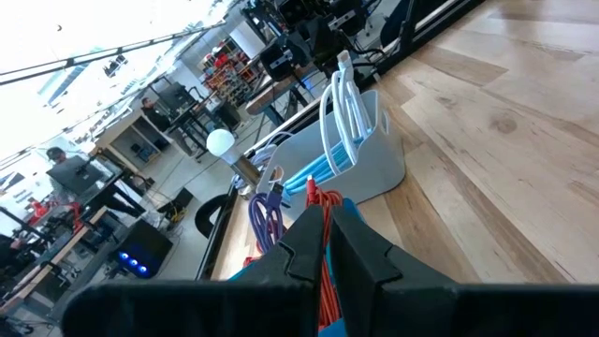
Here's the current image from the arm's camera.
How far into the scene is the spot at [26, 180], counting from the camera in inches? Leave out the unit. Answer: 136.2
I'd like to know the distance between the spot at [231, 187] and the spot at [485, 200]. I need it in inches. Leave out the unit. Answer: 22.4
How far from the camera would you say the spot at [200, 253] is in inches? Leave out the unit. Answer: 117.8
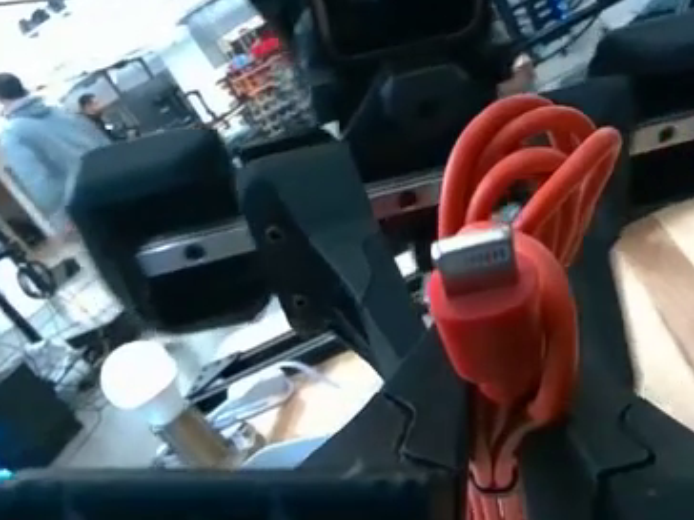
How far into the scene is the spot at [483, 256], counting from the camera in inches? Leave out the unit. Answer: 2.8
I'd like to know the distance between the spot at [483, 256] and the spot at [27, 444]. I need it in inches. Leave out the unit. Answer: 152.7
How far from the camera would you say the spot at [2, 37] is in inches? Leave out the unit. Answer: 183.3
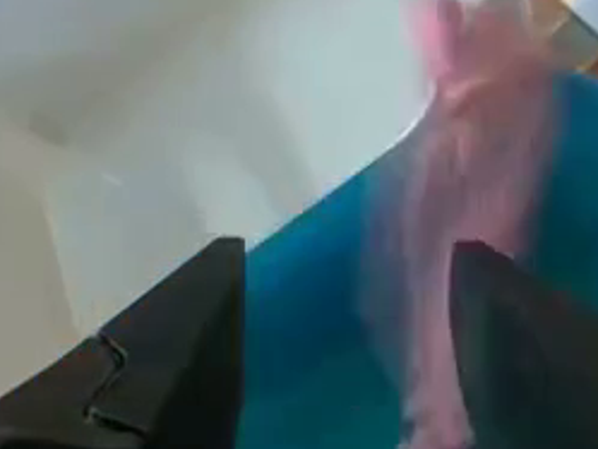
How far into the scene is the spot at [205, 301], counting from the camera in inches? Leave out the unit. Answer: 3.4
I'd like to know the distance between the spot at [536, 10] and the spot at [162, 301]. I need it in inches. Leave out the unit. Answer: 7.1
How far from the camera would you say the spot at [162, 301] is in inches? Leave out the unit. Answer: 3.4
